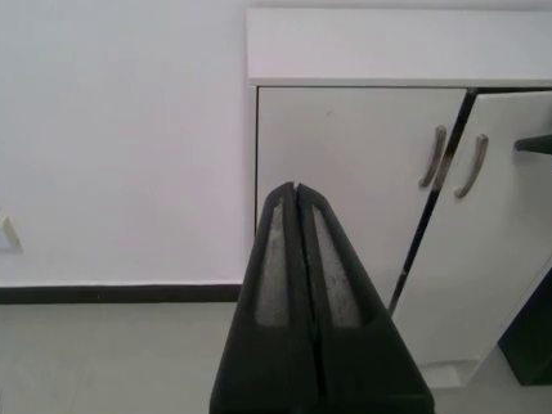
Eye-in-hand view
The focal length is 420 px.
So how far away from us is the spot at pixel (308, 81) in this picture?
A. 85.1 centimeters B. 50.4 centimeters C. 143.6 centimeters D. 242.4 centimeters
B. 50.4 centimeters
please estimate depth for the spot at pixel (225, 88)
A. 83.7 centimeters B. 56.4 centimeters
A. 83.7 centimeters
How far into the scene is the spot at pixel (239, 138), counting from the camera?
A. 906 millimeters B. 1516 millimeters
A. 906 millimeters
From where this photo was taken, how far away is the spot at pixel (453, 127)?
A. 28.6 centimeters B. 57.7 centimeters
B. 57.7 centimeters
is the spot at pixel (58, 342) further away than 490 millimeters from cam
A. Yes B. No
A. Yes
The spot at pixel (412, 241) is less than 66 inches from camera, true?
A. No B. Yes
B. Yes
